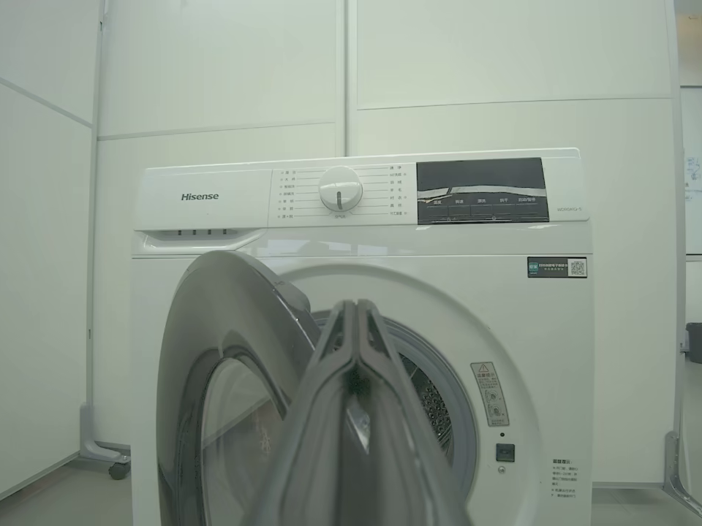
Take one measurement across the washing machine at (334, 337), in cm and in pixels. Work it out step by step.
Actual size ~ 56.1 cm
Edges: (131, 337), (593, 337)
Size in the image = 593 - 131 = 462 px
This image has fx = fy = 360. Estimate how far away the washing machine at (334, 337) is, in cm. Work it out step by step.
Distance = focal length * actual size / size in the image = 360 * 56.1 / 462 = 43.7 cm
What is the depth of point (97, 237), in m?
1.185
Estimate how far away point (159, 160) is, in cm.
115.1
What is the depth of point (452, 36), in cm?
103.6
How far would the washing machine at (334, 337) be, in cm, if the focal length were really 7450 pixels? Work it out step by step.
Distance = focal length * actual size / size in the image = 7450 * 56.1 / 462 = 904.6 cm
